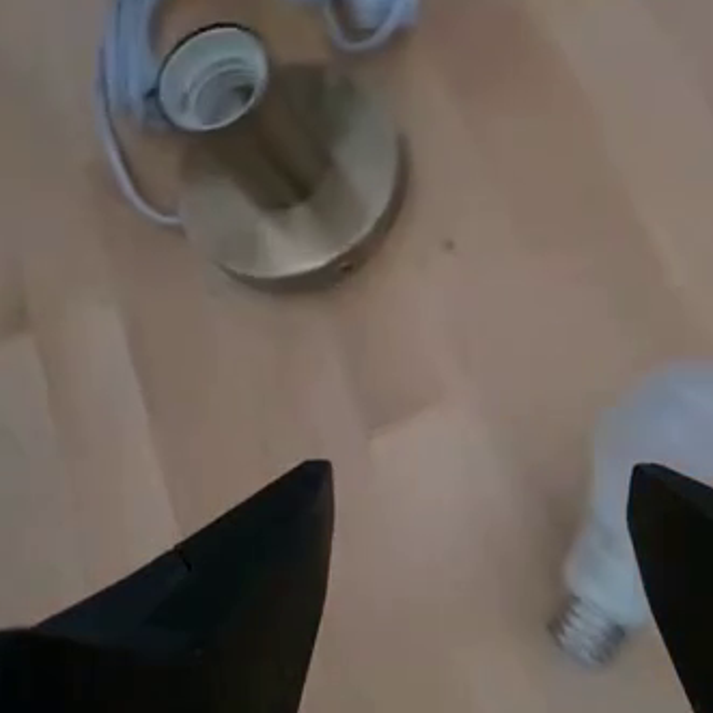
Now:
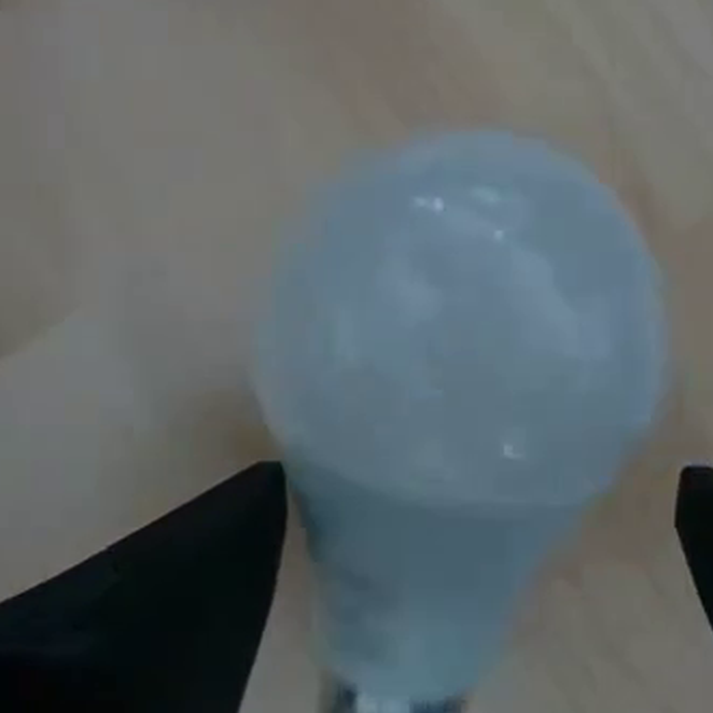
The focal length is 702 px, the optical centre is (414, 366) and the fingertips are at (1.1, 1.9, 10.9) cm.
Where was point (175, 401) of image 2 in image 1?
[512, 464]
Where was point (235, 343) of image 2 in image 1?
[548, 435]
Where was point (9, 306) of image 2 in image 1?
[435, 392]
